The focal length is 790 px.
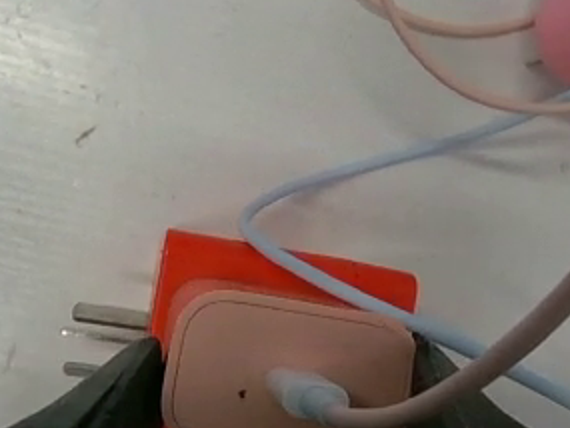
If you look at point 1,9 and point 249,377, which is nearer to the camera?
point 249,377

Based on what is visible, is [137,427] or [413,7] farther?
[413,7]

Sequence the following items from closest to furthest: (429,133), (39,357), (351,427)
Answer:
(351,427) → (39,357) → (429,133)

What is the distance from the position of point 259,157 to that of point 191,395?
0.374 ft

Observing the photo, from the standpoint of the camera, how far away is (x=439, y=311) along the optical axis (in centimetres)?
24.0

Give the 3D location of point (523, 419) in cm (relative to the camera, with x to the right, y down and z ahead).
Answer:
(7.6, 6.5, 24.4)

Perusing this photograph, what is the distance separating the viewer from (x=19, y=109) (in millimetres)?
222

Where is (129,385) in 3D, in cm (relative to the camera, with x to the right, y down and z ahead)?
(-2.4, 2.6, 11.9)

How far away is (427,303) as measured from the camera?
0.24 metres

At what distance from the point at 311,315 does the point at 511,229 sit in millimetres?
132

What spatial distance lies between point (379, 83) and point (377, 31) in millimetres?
16

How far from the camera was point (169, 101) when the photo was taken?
0.752ft

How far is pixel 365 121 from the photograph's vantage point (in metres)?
0.24

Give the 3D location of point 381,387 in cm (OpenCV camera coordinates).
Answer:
(1.7, 3.0, 13.3)

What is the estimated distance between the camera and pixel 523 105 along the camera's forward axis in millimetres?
238

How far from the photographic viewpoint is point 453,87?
243mm

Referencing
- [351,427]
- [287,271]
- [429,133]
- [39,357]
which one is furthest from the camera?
[429,133]

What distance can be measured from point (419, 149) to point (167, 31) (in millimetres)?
82

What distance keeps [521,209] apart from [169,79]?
11.5 centimetres

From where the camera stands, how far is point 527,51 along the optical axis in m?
0.25

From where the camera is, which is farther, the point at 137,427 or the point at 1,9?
the point at 1,9

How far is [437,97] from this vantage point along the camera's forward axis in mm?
242

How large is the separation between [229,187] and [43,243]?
55 millimetres
